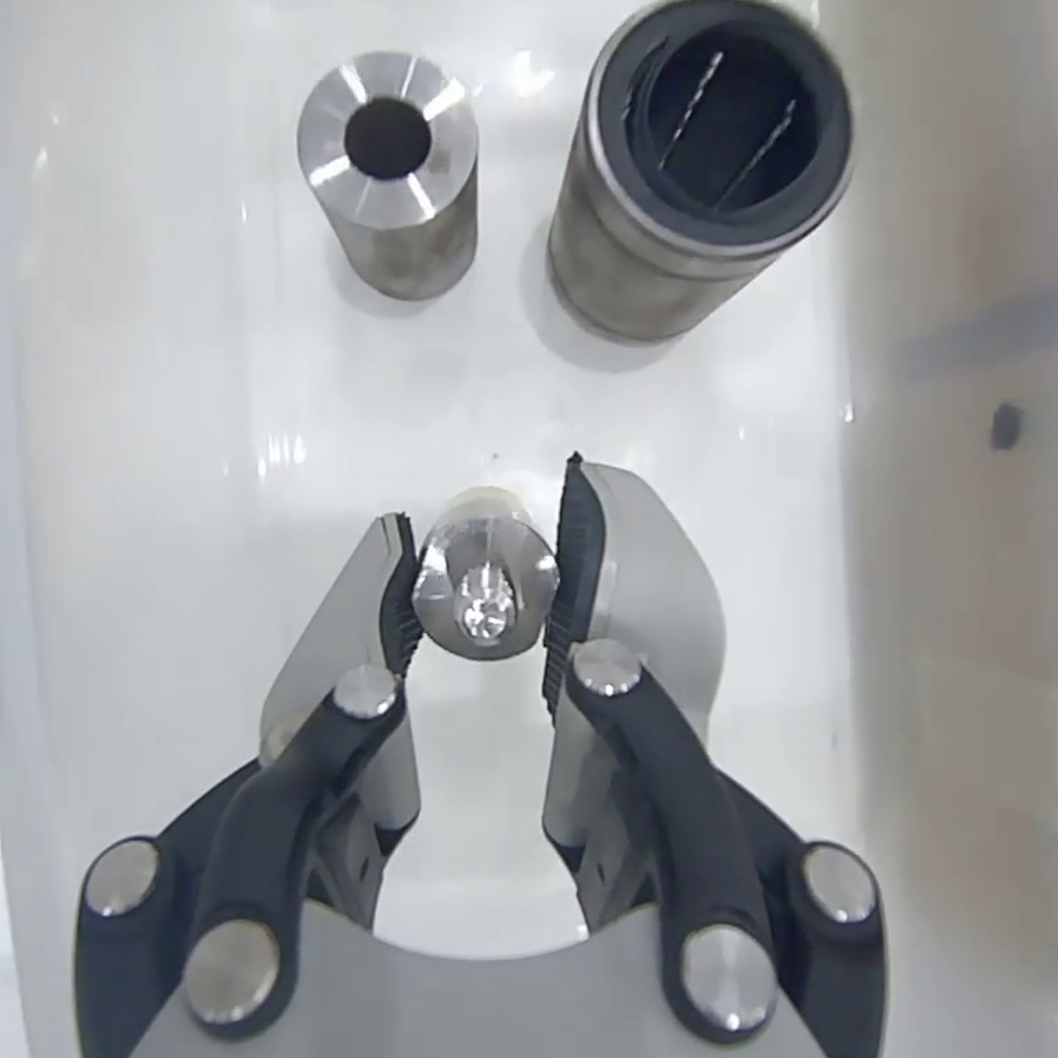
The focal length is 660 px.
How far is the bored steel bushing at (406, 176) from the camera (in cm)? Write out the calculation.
True size ≈ 3.6 cm
Edge pixels: (304, 176), (476, 176)
Size in the image = 476 − 304 = 172 px
Distance = focal length × true size / size in the image = 660 × 3.6 / 172 = 13.8 cm
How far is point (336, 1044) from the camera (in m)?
0.05
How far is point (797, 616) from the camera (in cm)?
19.3
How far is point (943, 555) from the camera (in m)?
0.16
